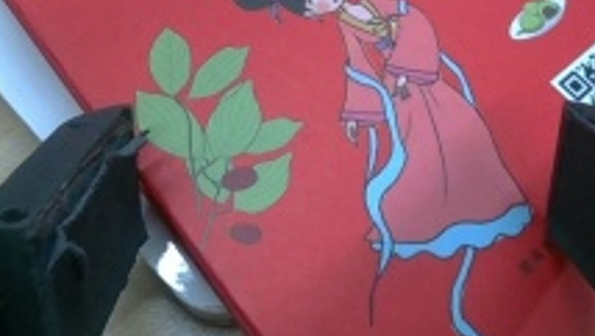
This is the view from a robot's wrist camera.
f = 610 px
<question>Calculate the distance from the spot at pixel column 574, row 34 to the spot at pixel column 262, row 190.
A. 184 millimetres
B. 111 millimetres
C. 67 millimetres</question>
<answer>C. 67 millimetres</answer>
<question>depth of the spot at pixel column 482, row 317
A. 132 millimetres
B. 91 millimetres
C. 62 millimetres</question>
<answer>B. 91 millimetres</answer>
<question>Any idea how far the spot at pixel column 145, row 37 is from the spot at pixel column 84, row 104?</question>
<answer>15 millimetres</answer>
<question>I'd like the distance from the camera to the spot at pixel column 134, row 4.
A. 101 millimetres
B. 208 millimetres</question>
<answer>A. 101 millimetres</answer>
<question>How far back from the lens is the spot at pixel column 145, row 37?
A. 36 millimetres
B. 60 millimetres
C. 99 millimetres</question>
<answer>C. 99 millimetres</answer>
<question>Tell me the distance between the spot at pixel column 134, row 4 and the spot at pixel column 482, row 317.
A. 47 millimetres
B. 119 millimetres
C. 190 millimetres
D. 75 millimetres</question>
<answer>D. 75 millimetres</answer>
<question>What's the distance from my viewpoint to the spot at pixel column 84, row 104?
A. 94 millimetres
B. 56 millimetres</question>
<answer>A. 94 millimetres</answer>
